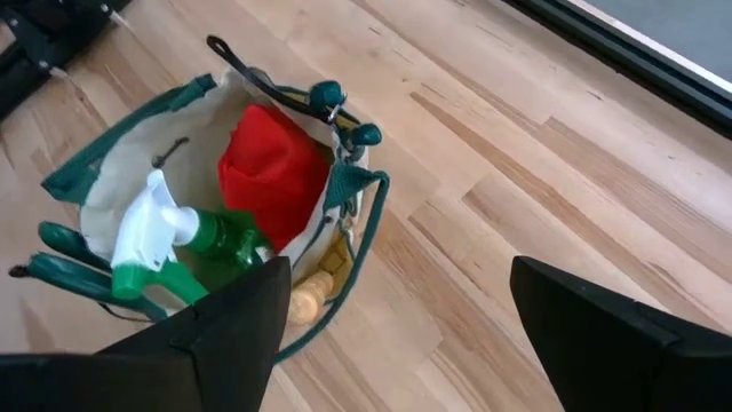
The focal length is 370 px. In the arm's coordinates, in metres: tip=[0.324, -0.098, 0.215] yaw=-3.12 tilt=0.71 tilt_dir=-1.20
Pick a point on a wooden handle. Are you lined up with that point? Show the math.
Wooden handle: at (309, 295)
Going straight down, the gripper lands at: (459, 303)
Gap right in the image: about -0.058 m
Gap up in the image: about -0.004 m
Image right, in the arm's axes = (cos(yaw), sin(yaw)) = (cos(-3.12), sin(-3.12)) = (-1.000, -0.022)
Image up, in the arm's axes = (-sin(yaw), cos(yaw)) = (0.022, -1.000)
Move = gap right * image right + gap up * image up = -0.058 * (-1.000, -0.022) + (-0.004) * (0.022, -1.000) = (0.058, 0.005) m
New position = tip + move = (0.324, -0.098) + (0.058, 0.005) = (0.382, -0.093) m
Distance to move = sqrt(0.058^2 + 0.005^2) = 0.058 m
Lined up (within 0.02 m)? 0.058 >= 0.02, so no
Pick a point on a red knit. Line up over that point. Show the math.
Red knit: at (272, 166)
Going straight down, the gripper lands at: (459, 303)
Gap right in the image: about -0.090 m
Gap up in the image: about 0.069 m
Image right, in the arm's axes = (cos(yaw), sin(yaw)) = (cos(-3.12), sin(-3.12)) = (-1.000, -0.022)
Image up, in the arm's axes = (-sin(yaw), cos(yaw)) = (0.022, -1.000)
Move = gap right * image right + gap up * image up = -0.090 * (-1.000, -0.022) + 0.069 * (0.022, -1.000) = (0.092, -0.067) m
New position = tip + move = (0.324, -0.098) + (0.092, -0.067) = (0.416, -0.165) m
Distance to move = sqrt(0.092^2 + (-0.067)^2) = 0.114 m
Lined up to begin with (within 0.02 m)? 0.114 >= 0.02, so no
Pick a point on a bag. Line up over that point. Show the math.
Bag: at (174, 132)
Going straight down, the gripper lands at: (459, 303)
Gap right in the image: about -0.191 m
Gap up in the image: about 0.118 m
Image right, in the arm's axes = (cos(yaw), sin(yaw)) = (cos(-3.12), sin(-3.12)) = (-1.000, -0.022)
Image up, in the arm's axes = (-sin(yaw), cos(yaw)) = (0.022, -1.000)
Move = gap right * image right + gap up * image up = -0.191 * (-1.000, -0.022) + 0.118 * (0.022, -1.000) = (0.194, -0.114) m
New position = tip + move = (0.324, -0.098) + (0.194, -0.114) = (0.518, -0.212) m
Distance to move = sqrt(0.194^2 + (-0.114)^2) = 0.225 m
Lined up to begin with (within 0.02 m)? 0.225 >= 0.02, so no
